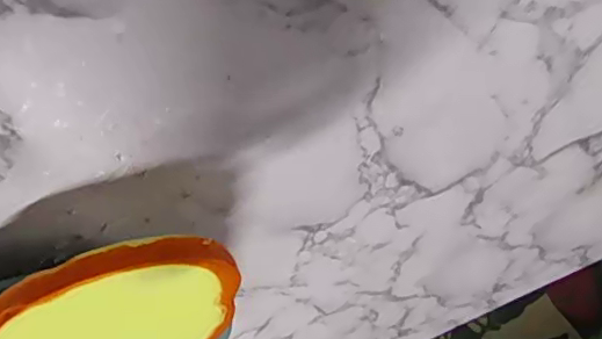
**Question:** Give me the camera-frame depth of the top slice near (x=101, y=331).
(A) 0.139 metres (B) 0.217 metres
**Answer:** B

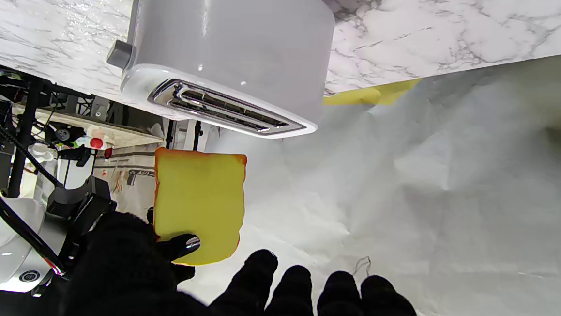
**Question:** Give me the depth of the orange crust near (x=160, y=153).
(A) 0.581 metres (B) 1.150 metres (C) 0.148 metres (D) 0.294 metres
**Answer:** D

